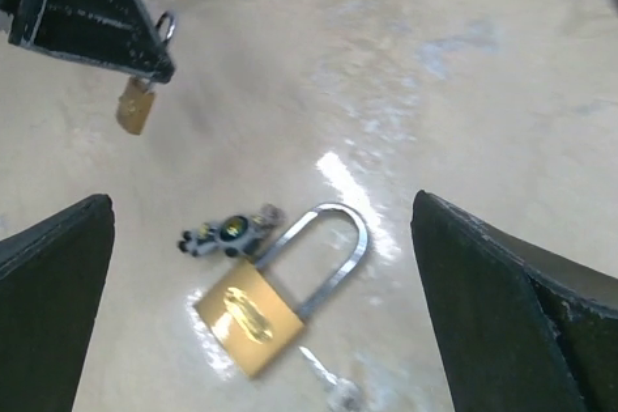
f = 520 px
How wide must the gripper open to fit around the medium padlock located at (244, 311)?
Approx. 1.8 inches
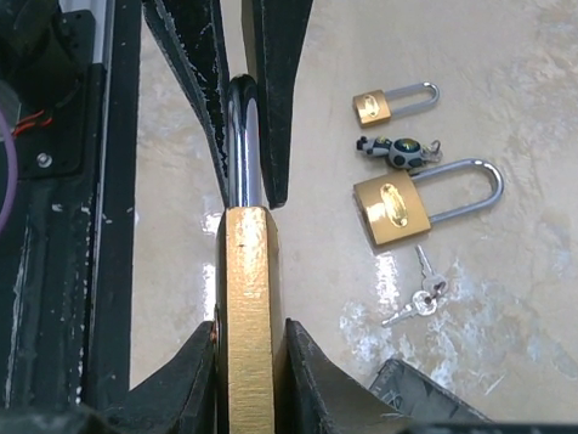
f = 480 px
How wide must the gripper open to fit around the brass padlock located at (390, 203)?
Approx. 1.8 inches
